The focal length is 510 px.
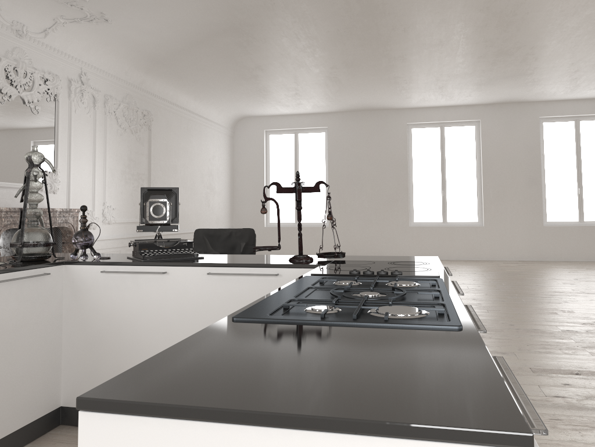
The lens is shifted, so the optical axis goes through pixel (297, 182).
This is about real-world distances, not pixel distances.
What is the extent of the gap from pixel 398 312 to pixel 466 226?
39.6ft

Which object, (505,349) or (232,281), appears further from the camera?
(505,349)

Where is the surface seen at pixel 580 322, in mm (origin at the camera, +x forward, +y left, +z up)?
(5323, -2930, -1447)

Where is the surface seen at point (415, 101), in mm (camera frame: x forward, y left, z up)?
(12298, -2831, 1931)

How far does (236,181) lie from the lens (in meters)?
14.0

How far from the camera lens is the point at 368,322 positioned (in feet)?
3.71

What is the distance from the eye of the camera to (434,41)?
8034 mm

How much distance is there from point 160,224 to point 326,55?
4.09 meters

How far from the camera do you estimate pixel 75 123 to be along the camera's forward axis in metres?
7.55

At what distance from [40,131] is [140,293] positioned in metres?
5.02

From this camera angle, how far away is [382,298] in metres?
1.48

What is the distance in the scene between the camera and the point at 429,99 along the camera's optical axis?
12061mm

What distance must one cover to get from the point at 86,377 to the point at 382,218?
1084 cm

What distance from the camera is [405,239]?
12942 mm

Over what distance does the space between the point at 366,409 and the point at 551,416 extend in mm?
2779

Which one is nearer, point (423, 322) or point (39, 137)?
point (423, 322)

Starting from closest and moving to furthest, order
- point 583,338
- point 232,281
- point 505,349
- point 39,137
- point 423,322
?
point 423,322, point 232,281, point 505,349, point 583,338, point 39,137

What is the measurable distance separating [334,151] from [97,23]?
7524 millimetres

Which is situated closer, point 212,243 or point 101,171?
point 212,243

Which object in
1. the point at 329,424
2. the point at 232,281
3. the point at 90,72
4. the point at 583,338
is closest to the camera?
the point at 329,424

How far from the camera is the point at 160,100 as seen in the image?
10081 mm

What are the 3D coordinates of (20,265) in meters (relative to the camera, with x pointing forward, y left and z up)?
(2.64, 1.43, -0.42)

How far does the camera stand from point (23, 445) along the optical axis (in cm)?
254
